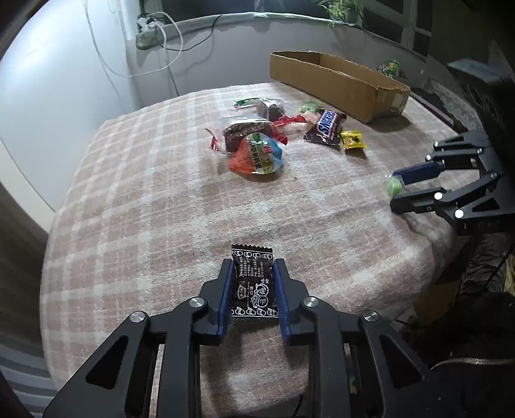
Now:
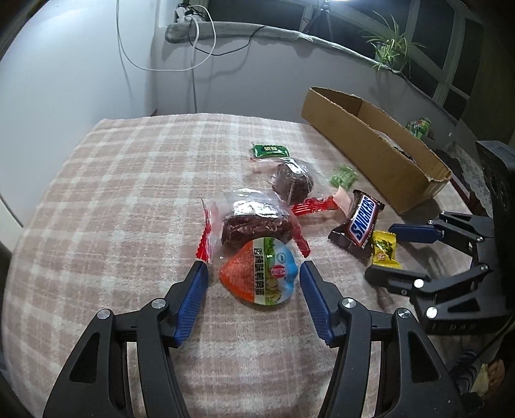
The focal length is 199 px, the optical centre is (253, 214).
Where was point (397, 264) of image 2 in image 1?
[366, 147]
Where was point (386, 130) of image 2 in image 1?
[346, 71]
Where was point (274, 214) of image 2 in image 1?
[256, 121]
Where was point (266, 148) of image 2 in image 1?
[245, 101]
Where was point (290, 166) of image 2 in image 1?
[264, 102]
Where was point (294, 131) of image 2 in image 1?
[266, 87]
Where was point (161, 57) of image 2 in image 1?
[137, 63]
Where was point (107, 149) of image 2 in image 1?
[119, 135]
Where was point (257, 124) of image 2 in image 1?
[235, 89]
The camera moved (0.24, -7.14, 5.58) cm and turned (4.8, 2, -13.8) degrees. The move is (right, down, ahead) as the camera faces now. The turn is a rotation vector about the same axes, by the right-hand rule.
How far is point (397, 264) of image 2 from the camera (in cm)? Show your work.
Match in image 1: (366, 147)
Lens distortion: too large to triangulate
Estimated depth ≈ 13.3 cm
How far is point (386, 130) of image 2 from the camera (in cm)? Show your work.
Match in image 1: (346, 71)
Lens distortion: too large to triangulate
Estimated depth ≈ 30.8 cm
